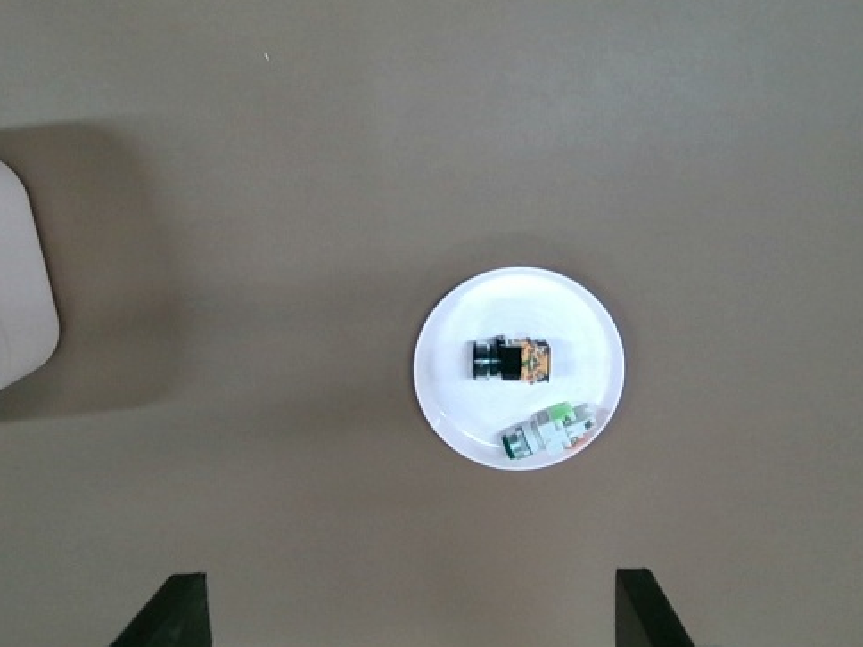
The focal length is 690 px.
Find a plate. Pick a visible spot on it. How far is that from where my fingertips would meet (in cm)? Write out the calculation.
Where the fingertips would meet: at (411, 583), depth ≈ 16.4 cm
Plate: at (510, 302), depth ≈ 60.1 cm
Forward = object depth − fingertip depth = 60.1 − 16.4 = 43.7 cm
Right of the fingertips ≈ 5.8 cm
Down from the fingertips ≈ -8.6 cm
Distance = √(forward² + right² + down²) = √(43.7² + 5.8² + (-8.6)²) = 44.9 cm
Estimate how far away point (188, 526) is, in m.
0.67
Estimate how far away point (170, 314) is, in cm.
62.0
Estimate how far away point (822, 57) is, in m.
0.56
